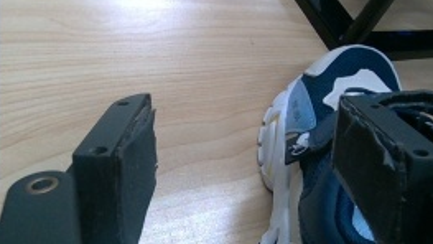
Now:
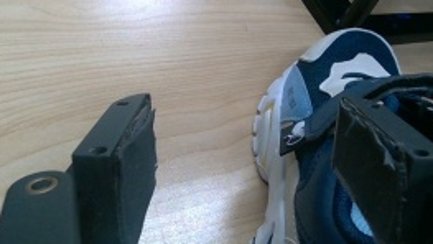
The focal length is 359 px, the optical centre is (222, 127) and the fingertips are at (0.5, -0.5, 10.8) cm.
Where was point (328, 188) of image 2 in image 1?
[331, 196]
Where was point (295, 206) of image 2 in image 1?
[299, 213]
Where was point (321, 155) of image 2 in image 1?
[325, 165]
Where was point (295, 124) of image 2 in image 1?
[299, 135]
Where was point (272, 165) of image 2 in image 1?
[277, 174]
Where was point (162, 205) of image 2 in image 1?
[170, 210]
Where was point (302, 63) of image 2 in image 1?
[306, 77]
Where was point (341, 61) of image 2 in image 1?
[344, 76]
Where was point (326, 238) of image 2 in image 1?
[329, 242]
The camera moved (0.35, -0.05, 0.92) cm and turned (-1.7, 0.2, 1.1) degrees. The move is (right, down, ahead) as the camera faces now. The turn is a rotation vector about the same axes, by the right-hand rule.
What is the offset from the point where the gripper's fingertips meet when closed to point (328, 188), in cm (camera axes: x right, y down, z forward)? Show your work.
Same point in image 1: (331, 196)
Lens distortion: small
Without the rotation = (331, 196) rotated by (1.7, -0.2, -1.1) degrees = (330, 183)
Parallax in y = 183 − 188 = -5 px, too small to triangulate
Depth ≈ 11.3 cm
Right of the camera = (x − centre x) × depth ÷ focal length = (328 − 222) × 11.3 ÷ 359 = 3.3 cm
Down from the camera = (y − centre y) × depth ÷ focal length = (188 − 127) × 11.3 ÷ 359 = 1.9 cm
From the fingertips = (right, down, depth) − fingertips = (3.3, 1.9, 11.3) − (0.5, -0.5, 10.8) = (2.8, 2.4, 0.5) cm
Between the fingers? no
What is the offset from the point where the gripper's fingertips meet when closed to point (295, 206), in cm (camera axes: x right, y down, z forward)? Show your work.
Same point in image 1: (299, 213)
Lens distortion: small
Without the rotation = (299, 213) rotated by (1.7, -0.2, -1.1) degrees = (299, 200)
Parallax in y = 200 − 206 = -6 px, too small to triangulate
Depth ≈ 13.9 cm
Right of the camera = (x − centre x) × depth ÷ focal length = (295 − 222) × 13.9 ÷ 359 = 2.8 cm
Down from the camera = (y − centre y) × depth ÷ focal length = (206 − 127) × 13.9 ÷ 359 = 3.1 cm
From the fingertips = (right, down, depth) − fingertips = (2.8, 3.1, 13.9) − (0.5, -0.5, 10.8) = (2.3, 3.6, 3.1) cm
Between the fingers? no
